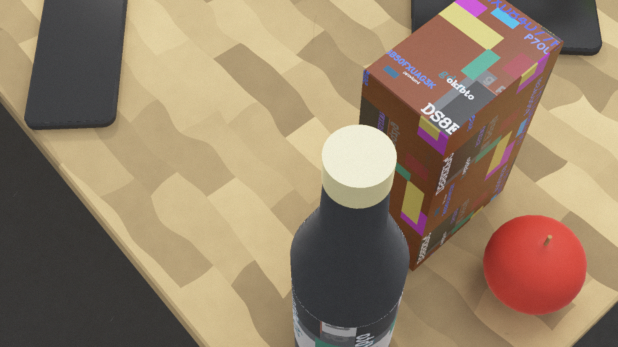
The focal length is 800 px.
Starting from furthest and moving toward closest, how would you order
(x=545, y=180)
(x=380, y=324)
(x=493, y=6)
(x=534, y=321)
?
(x=545, y=180)
(x=534, y=321)
(x=493, y=6)
(x=380, y=324)

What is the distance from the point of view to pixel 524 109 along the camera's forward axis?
470 millimetres

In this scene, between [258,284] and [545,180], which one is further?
[545,180]

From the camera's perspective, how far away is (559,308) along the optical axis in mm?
498

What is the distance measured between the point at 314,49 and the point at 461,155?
0.782 feet

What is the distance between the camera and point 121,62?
0.635 metres

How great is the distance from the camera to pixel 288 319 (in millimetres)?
526

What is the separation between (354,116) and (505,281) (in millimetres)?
184

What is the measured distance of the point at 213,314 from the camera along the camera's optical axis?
52.9cm

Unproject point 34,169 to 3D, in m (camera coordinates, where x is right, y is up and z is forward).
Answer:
(-0.467, 0.006, 1.352)

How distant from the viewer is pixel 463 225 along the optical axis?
1.835 ft

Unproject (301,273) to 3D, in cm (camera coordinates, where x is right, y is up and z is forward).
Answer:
(-0.4, -4.9, 38.6)

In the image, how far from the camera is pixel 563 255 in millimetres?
486

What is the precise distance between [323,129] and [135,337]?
0.710 metres

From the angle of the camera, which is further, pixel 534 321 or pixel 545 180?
pixel 545 180

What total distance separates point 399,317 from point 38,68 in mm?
341

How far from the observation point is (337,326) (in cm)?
40.3
